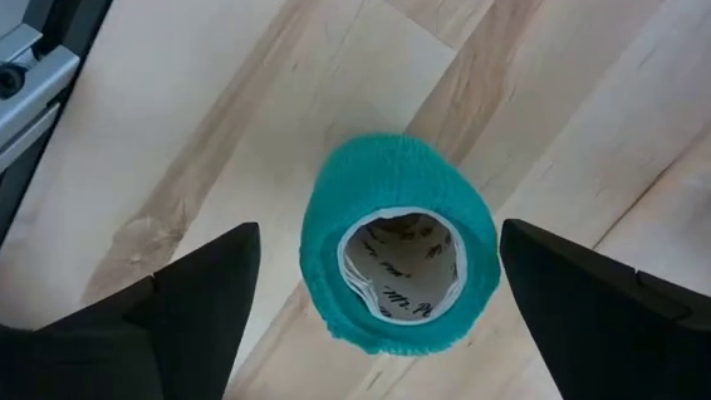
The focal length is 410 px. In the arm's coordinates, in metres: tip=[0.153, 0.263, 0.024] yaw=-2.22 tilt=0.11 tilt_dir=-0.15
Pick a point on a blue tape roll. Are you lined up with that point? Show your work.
Blue tape roll: pixel (383, 172)
Where the gripper would land: (389, 220)
Error right in the picture ≈ -0.004 m
Error up in the picture ≈ 0.021 m
Picture right, in the arm's axes = (cos(yaw), sin(yaw)) = (cos(-2.22), sin(-2.22)) = (-0.605, -0.797)
Picture up, in the arm's axes = (-sin(yaw), cos(yaw)) = (0.797, -0.605)
Move = error right * picture right + error up * picture up = -0.004 * (-0.605, -0.797) + 0.021 * (0.797, -0.605) = (0.019, -0.010) m
Goal = tip + move = (0.153, 0.263) + (0.019, -0.010) = (0.172, 0.253) m
Distance to move = sqrt(0.019^2 + (-0.010)^2) = 0.021 m
Lined up (within 0.02 m)? 0.021 >= 0.02, so no
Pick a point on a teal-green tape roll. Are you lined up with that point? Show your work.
Teal-green tape roll: pixel (400, 264)
Where the gripper would land: (389, 220)
Error right in the picture ≈ 0.002 m
Error up in the picture ≈ -0.008 m
Picture right, in the arm's axes = (cos(yaw), sin(yaw)) = (cos(-2.22), sin(-2.22)) = (-0.605, -0.797)
Picture up, in the arm's axes = (-sin(yaw), cos(yaw)) = (0.797, -0.605)
Move = error right * picture right + error up * picture up = 0.002 * (-0.605, -0.797) + (-0.008) * (0.797, -0.605) = (-0.008, 0.003) m
Goal = tip + move = (0.153, 0.263) + (-0.008, 0.003) = (0.145, 0.266) m
Distance to move = sqrt((-0.008)^2 + 0.003^2) = 0.009 m
Lined up (within 0.02 m)? 0.009 < 0.02, so yes
